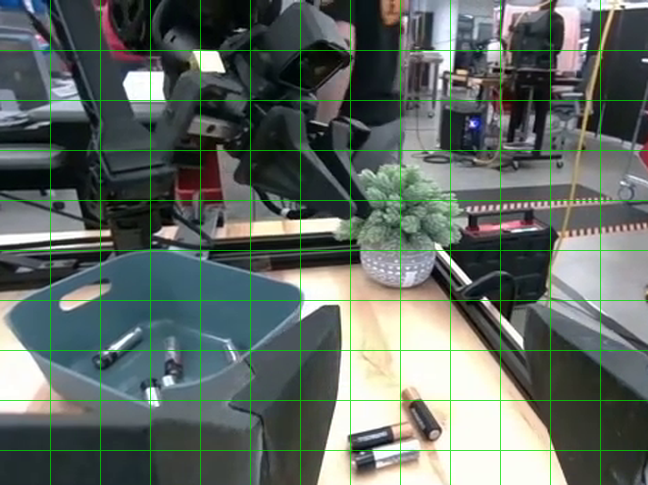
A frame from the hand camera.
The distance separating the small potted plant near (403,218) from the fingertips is 38.4 centimeters.
